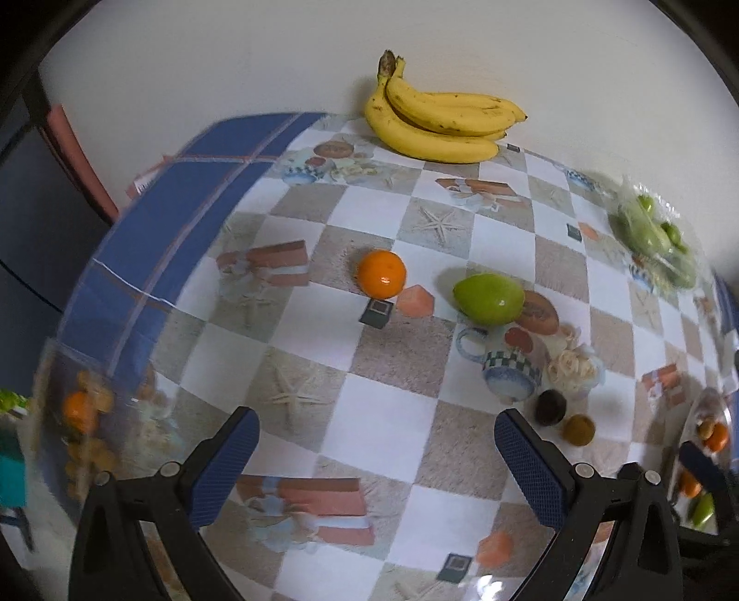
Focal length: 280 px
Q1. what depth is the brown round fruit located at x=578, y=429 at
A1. about 16.0 cm

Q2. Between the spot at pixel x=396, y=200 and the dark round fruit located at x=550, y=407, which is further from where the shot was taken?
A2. the spot at pixel x=396, y=200

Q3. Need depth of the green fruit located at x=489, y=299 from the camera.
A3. about 19.0 cm

